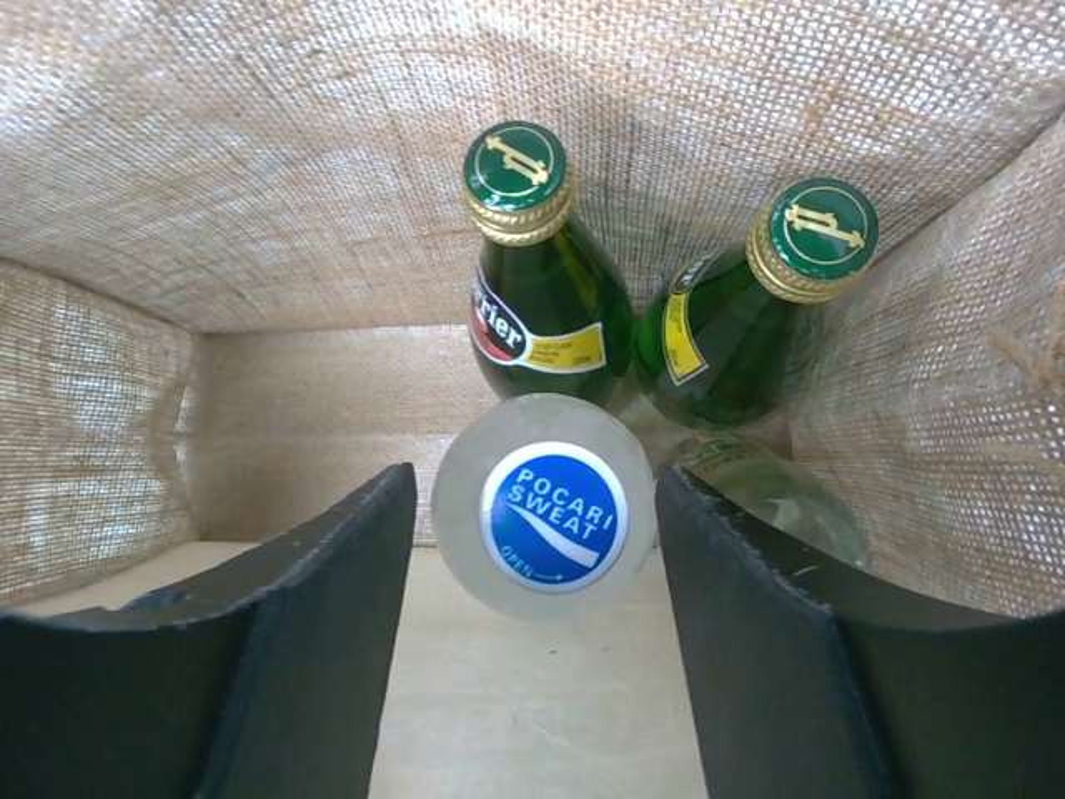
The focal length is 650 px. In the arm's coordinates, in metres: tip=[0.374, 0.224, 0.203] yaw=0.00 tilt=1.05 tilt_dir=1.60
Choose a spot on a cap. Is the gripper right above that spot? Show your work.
Cap: pixel (520, 192)
Going straight down, the gripper lands at: (534, 476)
Error right in the picture: about -0.003 m
Error up in the picture: about 0.066 m
Picture right, in the arm's axes = (cos(yaw), sin(yaw)) = (cos(0.00), sin(0.00)) = (1.000, 0.000)
Picture up, in the arm's axes = (-sin(yaw), cos(yaw)) = (0.000, 1.000)
Move = error right * picture right + error up * picture up = -0.003 * (1.000, 0.000) + 0.066 * (0.000, 1.000) = (-0.003, 0.066) m
Target = tip + move = (0.374, 0.224) + (-0.003, 0.066) = (0.371, 0.290) m
Length of the move = sqrt((-0.003)^2 + 0.066^2) = 0.066 m
Lined up (within 0.02 m)? 0.066 >= 0.02, so no
